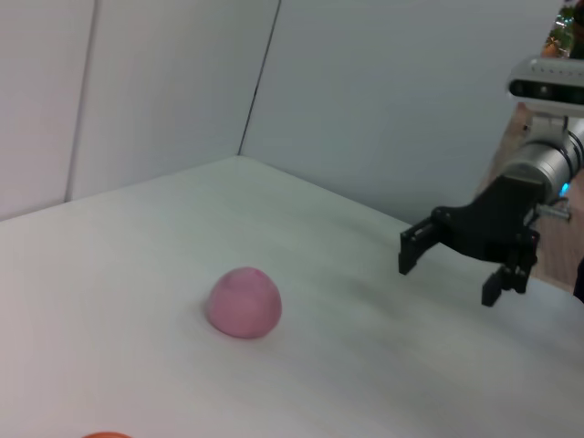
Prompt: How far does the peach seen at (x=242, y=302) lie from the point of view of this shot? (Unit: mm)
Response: approximately 453 millimeters

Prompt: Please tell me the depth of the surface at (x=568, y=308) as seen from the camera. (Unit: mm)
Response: approximately 739 millimeters

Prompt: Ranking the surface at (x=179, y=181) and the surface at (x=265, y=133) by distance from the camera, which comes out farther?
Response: the surface at (x=265, y=133)

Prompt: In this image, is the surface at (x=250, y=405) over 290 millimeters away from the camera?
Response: yes

